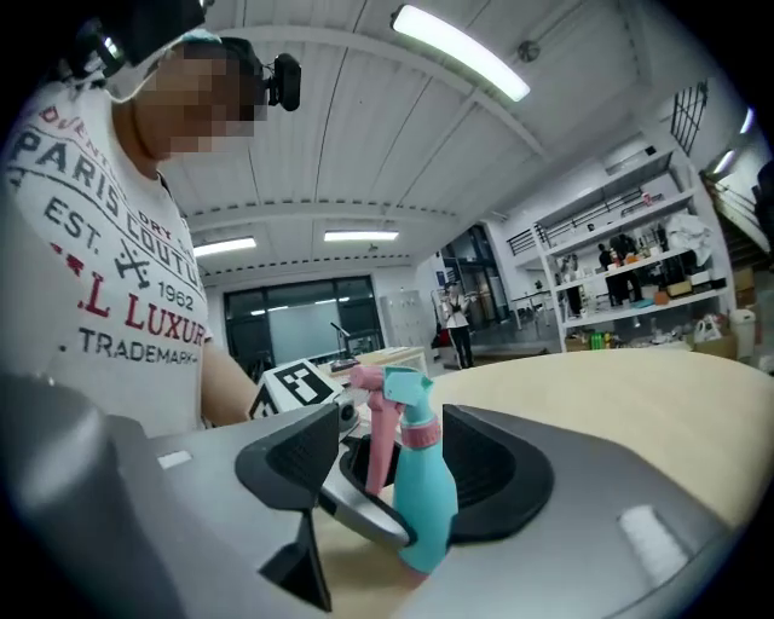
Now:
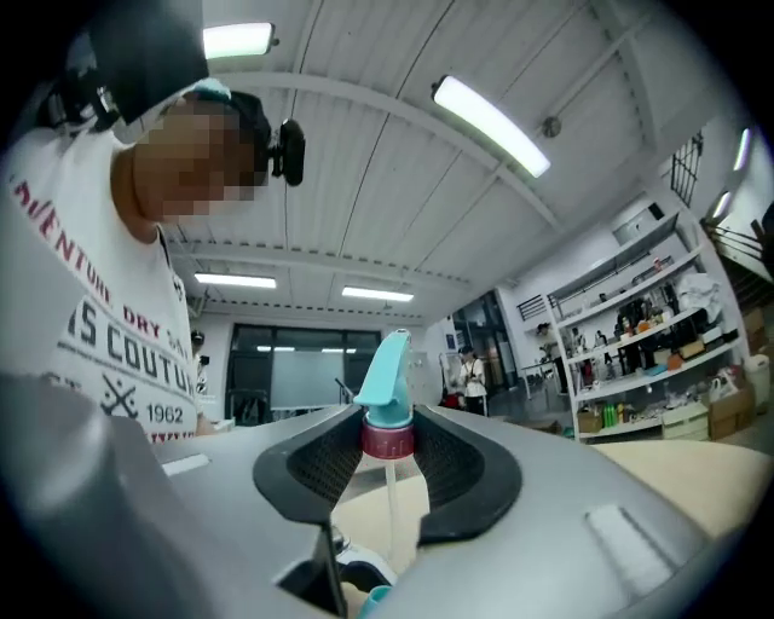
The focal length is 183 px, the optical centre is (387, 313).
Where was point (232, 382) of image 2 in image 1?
[234, 350]
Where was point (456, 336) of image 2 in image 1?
[446, 273]
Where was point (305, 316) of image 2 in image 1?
[291, 271]
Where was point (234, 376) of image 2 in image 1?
[234, 344]
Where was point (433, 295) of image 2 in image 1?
[419, 231]
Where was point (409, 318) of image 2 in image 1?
[397, 258]
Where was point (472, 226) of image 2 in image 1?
[452, 155]
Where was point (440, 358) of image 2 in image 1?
[432, 295]
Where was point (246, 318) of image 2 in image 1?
[233, 285]
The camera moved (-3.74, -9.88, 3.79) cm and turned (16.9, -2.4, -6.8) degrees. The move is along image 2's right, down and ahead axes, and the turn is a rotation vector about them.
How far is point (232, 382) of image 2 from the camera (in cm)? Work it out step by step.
Same point in image 1: (234, 350)
Lens distortion: too large to triangulate
Depth by eye ≈ 306.9 cm
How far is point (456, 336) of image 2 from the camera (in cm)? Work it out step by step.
Same point in image 1: (446, 273)
Lens distortion: small
Without the rotation = (446, 273) rotated by (-16.9, 2.4, 6.8) degrees = (455, 335)
Disparity in x = 455 - 456 = -1 px, too small to triangulate
Depth by eye ≈ 524.5 cm
